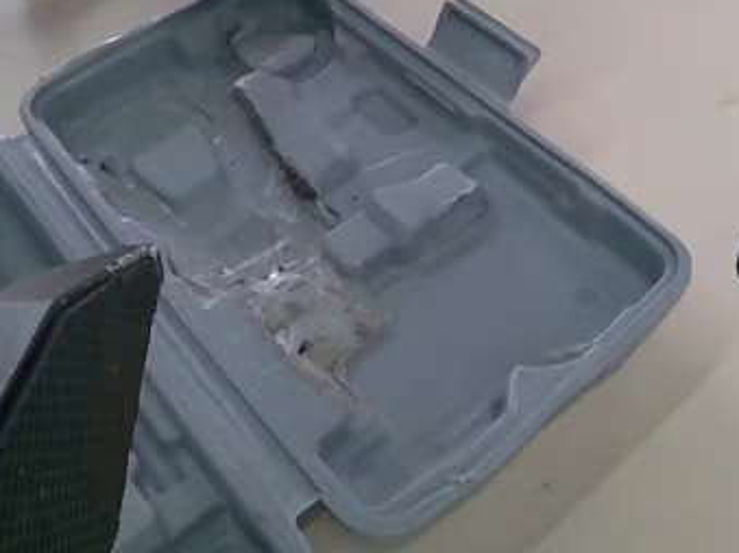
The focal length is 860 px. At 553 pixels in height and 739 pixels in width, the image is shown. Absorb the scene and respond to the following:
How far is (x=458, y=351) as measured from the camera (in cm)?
23.7

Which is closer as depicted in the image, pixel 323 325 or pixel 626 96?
pixel 323 325

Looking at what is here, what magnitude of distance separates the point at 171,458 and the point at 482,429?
0.08 metres

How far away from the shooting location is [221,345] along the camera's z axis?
231 millimetres

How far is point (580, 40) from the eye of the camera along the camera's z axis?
323 mm

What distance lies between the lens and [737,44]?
31.6 centimetres

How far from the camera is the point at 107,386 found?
0.283ft

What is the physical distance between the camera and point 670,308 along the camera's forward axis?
0.741 feet

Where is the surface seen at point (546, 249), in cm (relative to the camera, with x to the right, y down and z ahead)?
(5.2, -0.9, 25.4)

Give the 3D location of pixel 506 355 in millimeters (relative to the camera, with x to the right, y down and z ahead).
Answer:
(37, 21, 235)

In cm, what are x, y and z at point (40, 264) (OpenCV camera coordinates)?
(-9.9, -0.4, 25.8)

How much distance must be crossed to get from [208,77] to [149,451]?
145mm

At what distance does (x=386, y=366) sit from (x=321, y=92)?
0.11 metres

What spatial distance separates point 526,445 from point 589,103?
0.443 ft

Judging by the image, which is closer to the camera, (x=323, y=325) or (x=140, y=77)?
(x=323, y=325)

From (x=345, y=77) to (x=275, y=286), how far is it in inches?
3.45

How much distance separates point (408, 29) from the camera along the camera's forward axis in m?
0.33

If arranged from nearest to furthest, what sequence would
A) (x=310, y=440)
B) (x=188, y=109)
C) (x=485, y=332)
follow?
1. (x=310, y=440)
2. (x=485, y=332)
3. (x=188, y=109)

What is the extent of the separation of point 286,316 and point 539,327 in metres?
0.07

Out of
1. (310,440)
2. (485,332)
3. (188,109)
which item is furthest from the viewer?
(188,109)

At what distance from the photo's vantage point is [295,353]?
24.1 cm

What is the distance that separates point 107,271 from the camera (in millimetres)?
90

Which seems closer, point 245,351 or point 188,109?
point 245,351
